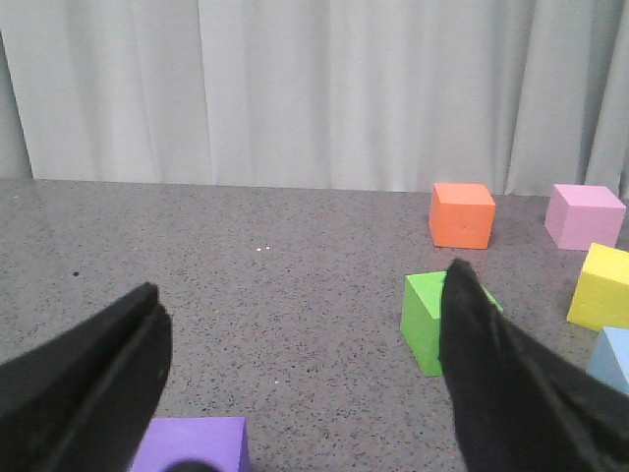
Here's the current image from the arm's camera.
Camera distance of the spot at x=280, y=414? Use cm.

I'd say 37.2 cm.

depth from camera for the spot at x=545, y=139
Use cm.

67.5 cm, roughly.

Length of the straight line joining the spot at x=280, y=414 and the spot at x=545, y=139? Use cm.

My estimate is 52.9 cm.

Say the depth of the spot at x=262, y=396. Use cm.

That's 38.7 cm.

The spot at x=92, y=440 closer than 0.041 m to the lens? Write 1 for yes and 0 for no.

0

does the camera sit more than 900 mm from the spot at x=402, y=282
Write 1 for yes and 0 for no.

0

